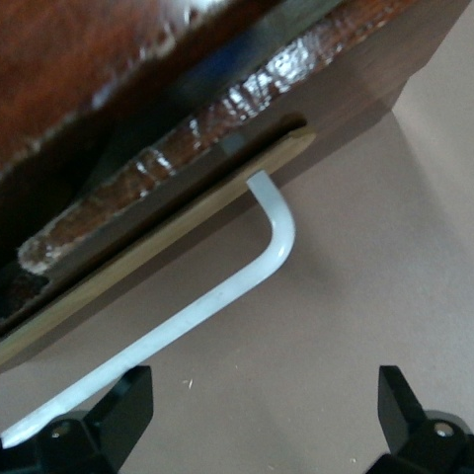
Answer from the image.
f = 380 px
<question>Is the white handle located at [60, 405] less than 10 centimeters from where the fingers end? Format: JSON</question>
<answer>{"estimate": true}</answer>
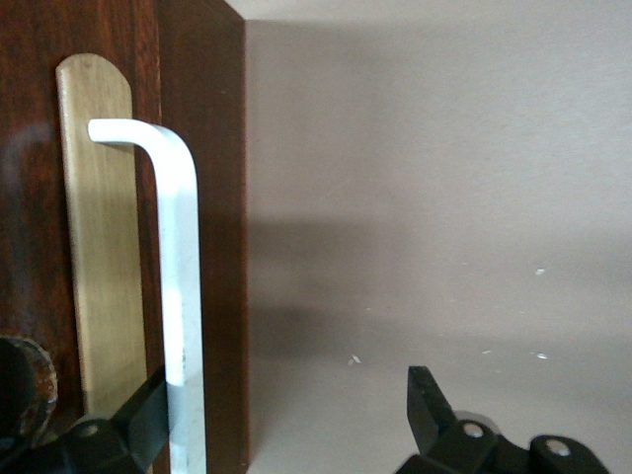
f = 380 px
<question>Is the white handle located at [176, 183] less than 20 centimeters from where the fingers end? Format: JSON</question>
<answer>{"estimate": true}</answer>
